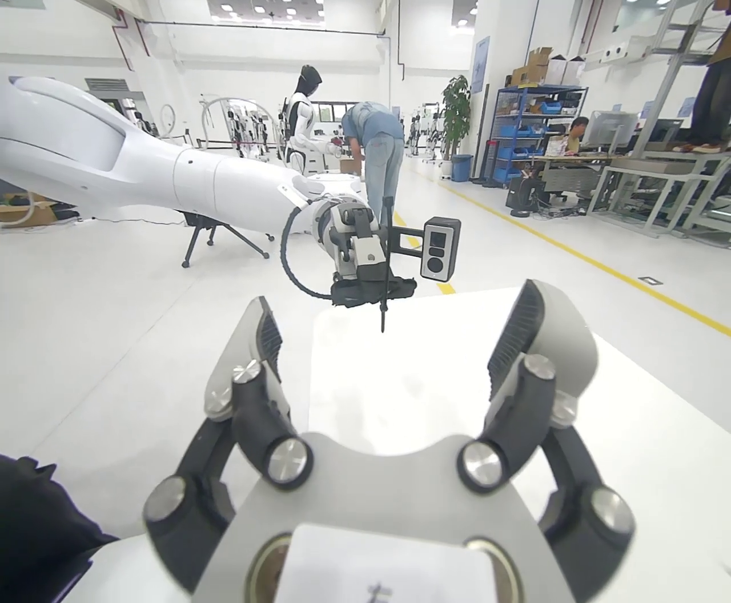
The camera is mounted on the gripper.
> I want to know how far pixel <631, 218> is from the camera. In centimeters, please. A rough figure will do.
It's roughly 322 cm from the lens.
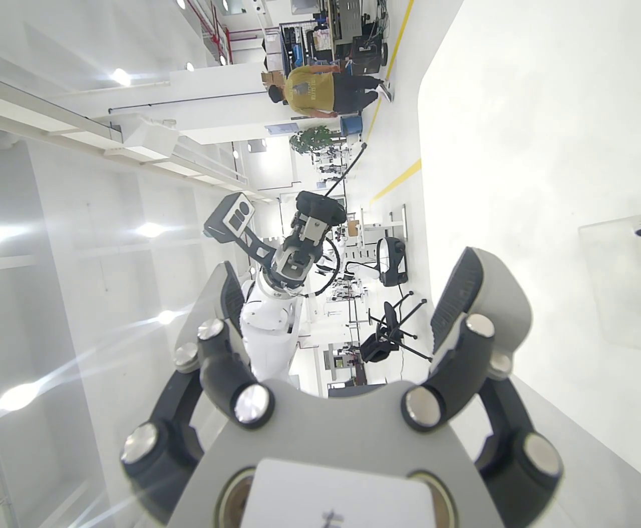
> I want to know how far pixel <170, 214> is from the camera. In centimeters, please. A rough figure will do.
It's roughly 474 cm from the lens.
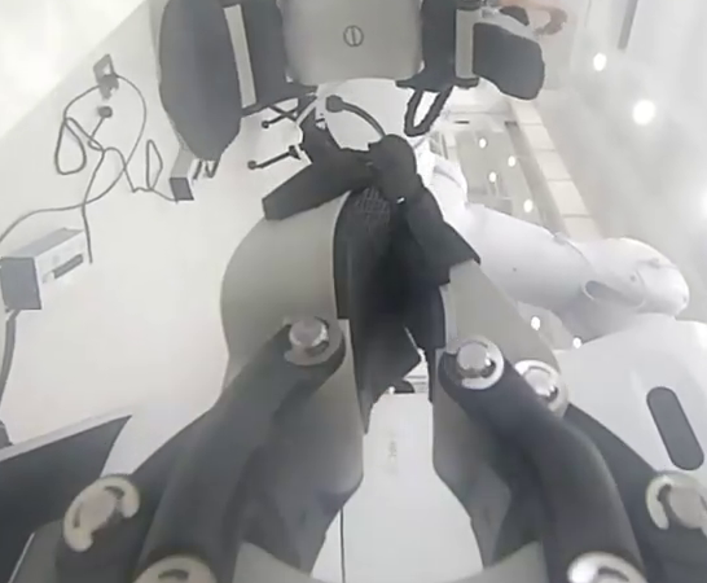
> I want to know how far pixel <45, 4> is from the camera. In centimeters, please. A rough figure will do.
It's roughly 43 cm from the lens.
